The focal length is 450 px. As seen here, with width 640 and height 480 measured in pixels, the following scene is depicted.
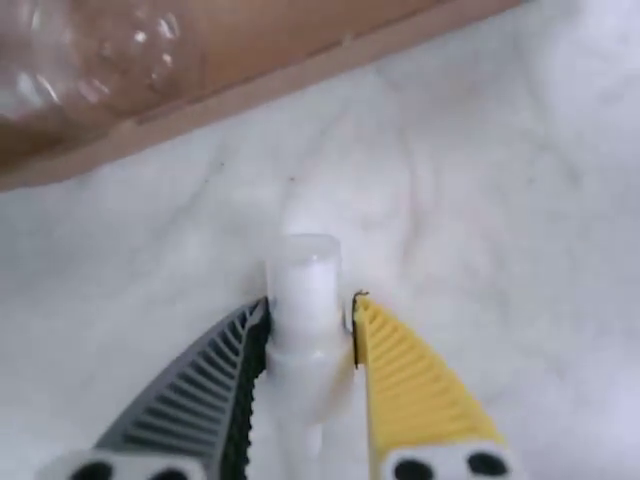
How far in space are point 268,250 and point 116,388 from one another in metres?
0.064

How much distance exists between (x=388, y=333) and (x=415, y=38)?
8.9 centimetres

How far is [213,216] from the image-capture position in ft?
0.451

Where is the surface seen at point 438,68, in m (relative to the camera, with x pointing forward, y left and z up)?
(0.140, -0.036, 0.053)

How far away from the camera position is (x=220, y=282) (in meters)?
0.140

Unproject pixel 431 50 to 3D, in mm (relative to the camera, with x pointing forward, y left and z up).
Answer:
(139, -34, 59)

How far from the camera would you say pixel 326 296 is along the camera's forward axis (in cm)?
11.8

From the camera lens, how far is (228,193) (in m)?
0.137

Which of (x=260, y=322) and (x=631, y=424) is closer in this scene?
(x=260, y=322)

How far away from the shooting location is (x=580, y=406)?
15.9 cm

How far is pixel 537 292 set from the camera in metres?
0.152

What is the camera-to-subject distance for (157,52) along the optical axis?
12.8 cm

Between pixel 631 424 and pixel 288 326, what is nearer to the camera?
pixel 288 326

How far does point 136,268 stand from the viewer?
13.7cm

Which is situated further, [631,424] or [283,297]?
[631,424]

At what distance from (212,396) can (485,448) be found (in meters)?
0.051

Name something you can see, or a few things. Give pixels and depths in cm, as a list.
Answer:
- cardboard box (229, 84): 12.9 cm
